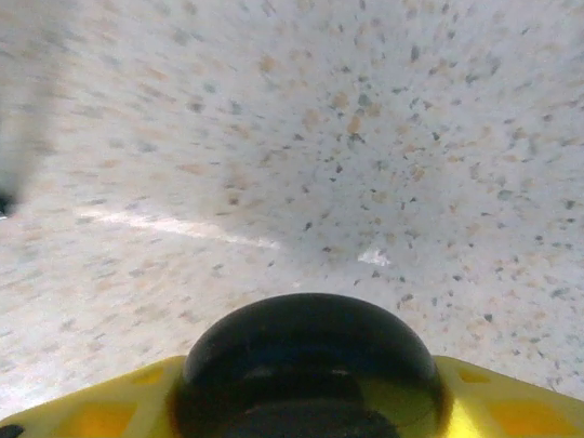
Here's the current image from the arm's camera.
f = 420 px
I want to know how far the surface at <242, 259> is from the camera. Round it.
5 inches
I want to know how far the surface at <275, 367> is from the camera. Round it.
3 inches
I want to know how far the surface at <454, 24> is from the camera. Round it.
4 inches
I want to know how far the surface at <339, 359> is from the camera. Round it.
3 inches
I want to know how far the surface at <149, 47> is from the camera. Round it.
4 inches
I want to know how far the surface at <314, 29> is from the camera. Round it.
4 inches
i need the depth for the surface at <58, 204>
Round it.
5 inches
